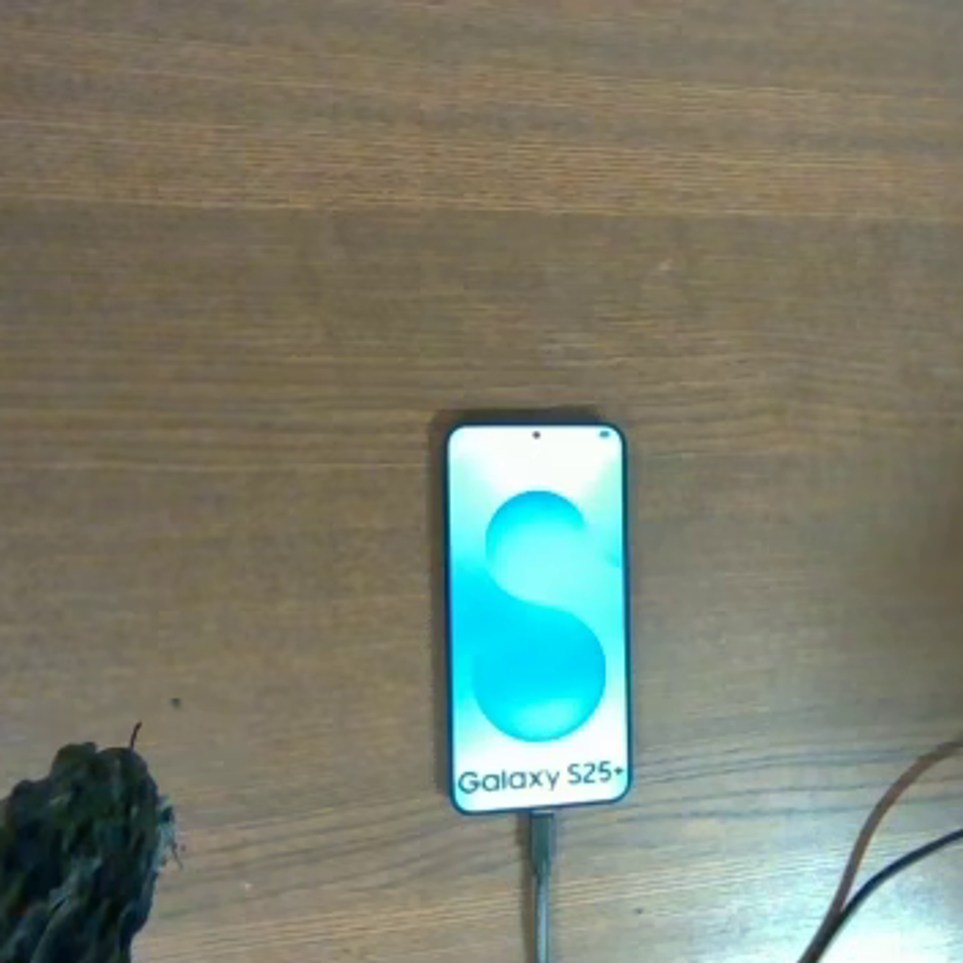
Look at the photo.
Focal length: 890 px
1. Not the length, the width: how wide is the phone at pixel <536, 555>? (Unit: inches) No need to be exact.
3in
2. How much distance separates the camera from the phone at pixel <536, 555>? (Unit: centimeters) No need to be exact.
36cm
